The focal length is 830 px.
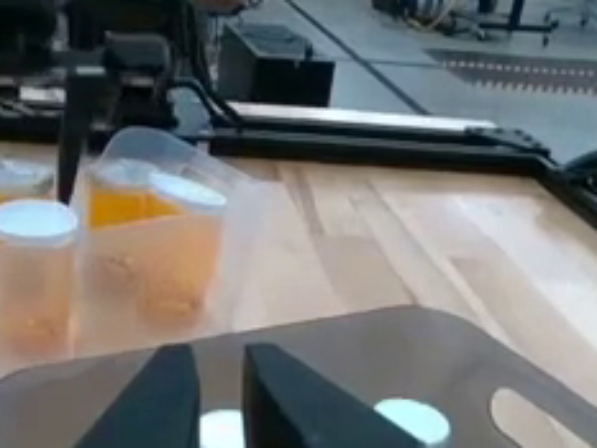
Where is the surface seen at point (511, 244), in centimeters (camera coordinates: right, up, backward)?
(15.6, -1.6, -65.9)

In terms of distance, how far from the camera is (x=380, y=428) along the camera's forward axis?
0.082 metres

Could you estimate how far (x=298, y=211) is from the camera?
659mm

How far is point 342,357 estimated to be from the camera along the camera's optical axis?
320 millimetres

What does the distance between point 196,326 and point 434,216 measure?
0.919 ft

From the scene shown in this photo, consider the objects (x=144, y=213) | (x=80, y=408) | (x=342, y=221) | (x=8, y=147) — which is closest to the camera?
(x=80, y=408)

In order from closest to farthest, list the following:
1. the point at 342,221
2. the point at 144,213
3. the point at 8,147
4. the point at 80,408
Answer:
the point at 80,408 < the point at 144,213 < the point at 342,221 < the point at 8,147

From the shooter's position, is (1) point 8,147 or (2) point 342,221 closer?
(2) point 342,221

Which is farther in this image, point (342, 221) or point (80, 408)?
point (342, 221)

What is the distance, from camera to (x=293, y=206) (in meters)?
0.669

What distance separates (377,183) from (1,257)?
421mm

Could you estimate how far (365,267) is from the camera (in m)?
0.580

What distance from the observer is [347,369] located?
317 millimetres

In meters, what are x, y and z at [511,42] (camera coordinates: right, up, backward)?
(1.095, 0.960, -4.667)

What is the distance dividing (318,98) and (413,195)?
194.5cm

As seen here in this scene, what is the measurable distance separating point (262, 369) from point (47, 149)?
66.3cm

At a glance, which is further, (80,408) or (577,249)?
(577,249)

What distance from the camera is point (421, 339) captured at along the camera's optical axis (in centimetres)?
34.0

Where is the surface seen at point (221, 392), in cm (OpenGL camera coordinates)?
(-2.8, -6.0, -29.5)

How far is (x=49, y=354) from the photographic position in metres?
0.415

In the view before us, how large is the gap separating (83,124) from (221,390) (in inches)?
8.19

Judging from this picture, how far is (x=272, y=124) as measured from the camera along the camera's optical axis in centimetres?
79.9

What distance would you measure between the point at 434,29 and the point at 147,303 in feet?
14.685
